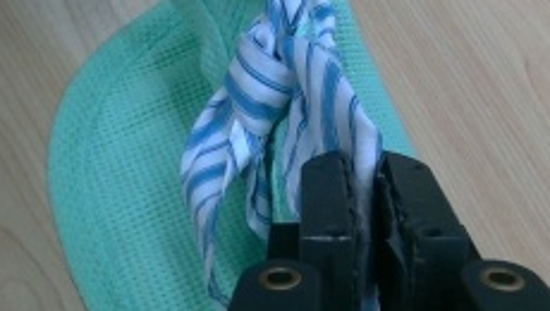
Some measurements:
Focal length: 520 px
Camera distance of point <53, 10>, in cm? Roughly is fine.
Maybe 21 centimetres.
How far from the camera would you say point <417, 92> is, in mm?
It's about 219 millimetres away.
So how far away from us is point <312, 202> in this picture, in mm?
Somewhere near 78 millimetres.
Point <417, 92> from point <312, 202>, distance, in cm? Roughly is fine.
Somewhere around 16 centimetres.
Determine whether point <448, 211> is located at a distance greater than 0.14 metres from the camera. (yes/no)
no
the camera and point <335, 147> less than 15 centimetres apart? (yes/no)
yes
